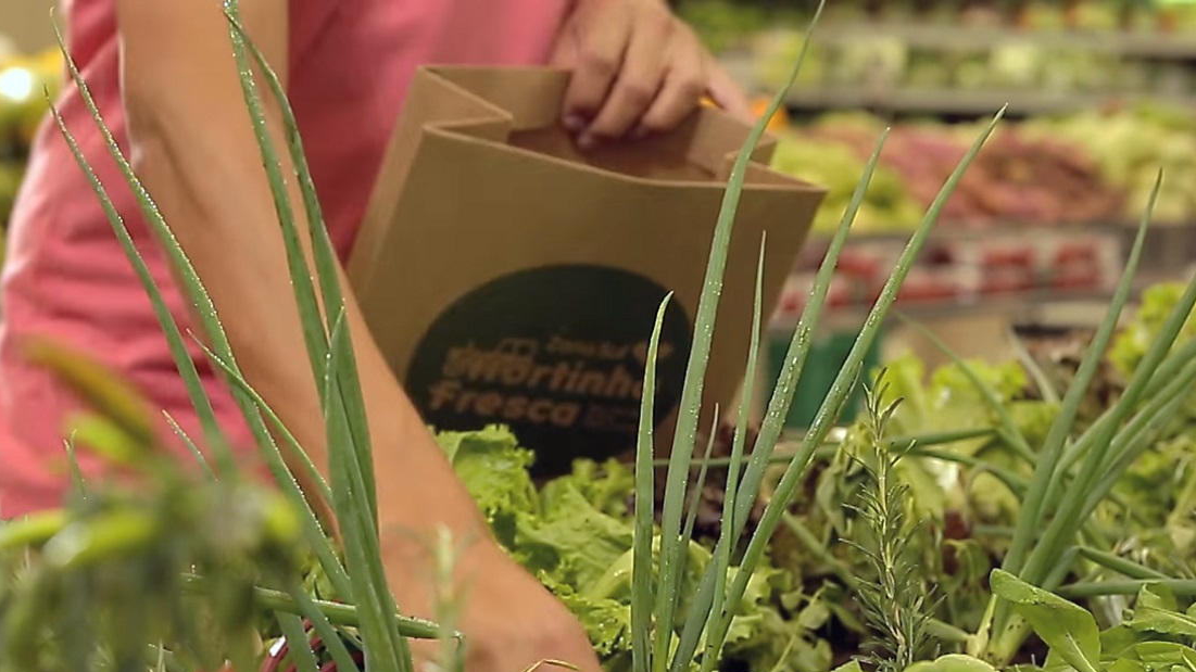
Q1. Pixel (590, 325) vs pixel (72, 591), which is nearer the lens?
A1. Pretty sure it's pixel (72, 591).

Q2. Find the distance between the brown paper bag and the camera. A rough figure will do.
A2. About 5 ft.

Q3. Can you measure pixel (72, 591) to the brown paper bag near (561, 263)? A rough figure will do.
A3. About 2 ft, straight-line.

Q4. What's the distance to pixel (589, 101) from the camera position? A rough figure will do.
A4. Maybe 5 ft.

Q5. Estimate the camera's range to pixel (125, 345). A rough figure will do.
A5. It's roughly 6 ft from the lens.

